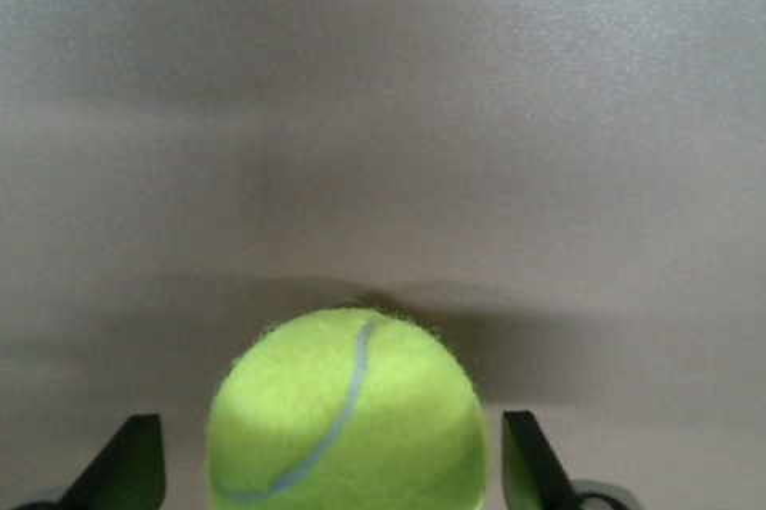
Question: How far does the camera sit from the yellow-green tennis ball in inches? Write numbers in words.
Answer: Five inches.

